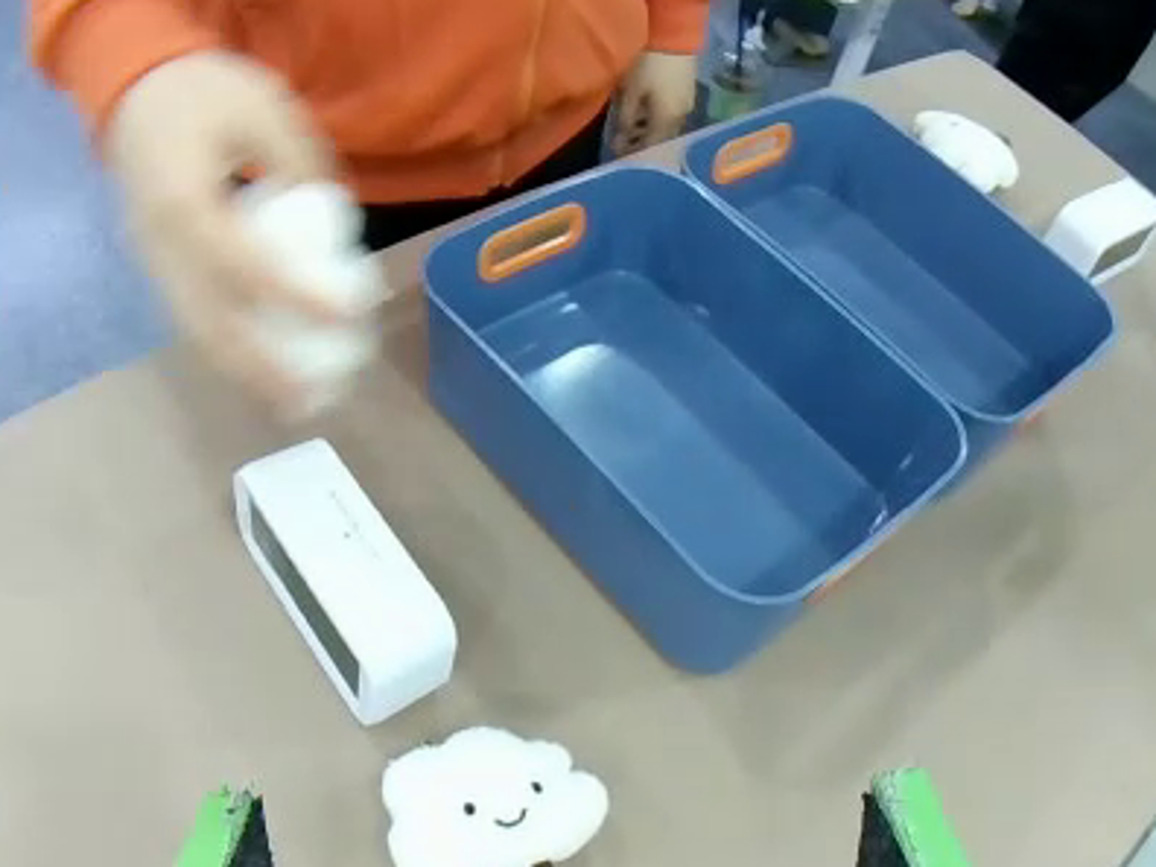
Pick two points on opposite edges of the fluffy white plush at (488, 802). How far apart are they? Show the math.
Real size ~ 9.5 cm
Endpoints: (390, 830), (589, 775)
Apparent size = sqrt((589 - 390)**2 + (830 - 775)**2) = 206 px
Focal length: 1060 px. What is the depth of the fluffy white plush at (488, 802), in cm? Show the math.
Depth = focal length * real size / apparent size = 1060 * 9.5 / 206 = 48.9 cm
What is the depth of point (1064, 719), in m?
0.577
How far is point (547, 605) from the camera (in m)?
0.564
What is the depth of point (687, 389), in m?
0.656
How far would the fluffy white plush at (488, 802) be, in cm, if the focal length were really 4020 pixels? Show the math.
Depth = focal length * real size / apparent size = 4020 * 9.5 / 206 = 185.4 cm
